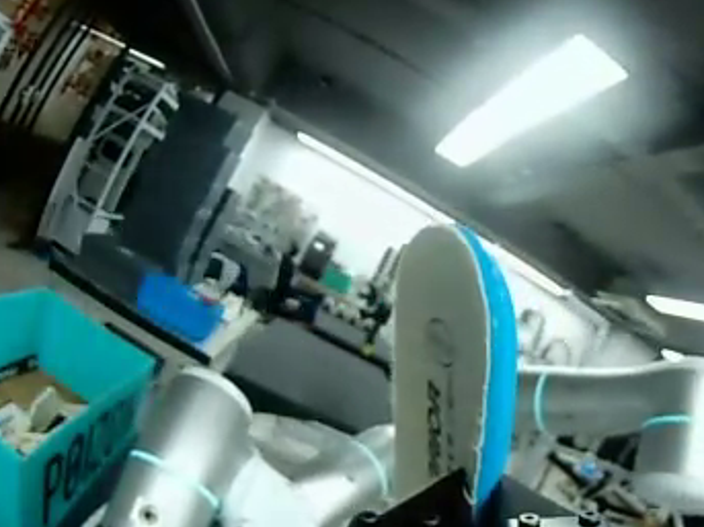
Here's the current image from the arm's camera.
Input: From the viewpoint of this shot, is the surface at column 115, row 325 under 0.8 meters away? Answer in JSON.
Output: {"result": false}
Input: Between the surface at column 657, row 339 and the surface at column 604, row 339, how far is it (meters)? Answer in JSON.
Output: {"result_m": 0.72}
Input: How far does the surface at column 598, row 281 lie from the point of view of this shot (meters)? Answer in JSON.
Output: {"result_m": 4.27}
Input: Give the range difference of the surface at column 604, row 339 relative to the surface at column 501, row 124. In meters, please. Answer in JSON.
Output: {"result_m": 1.90}
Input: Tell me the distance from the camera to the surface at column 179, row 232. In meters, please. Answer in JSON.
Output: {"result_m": 1.82}
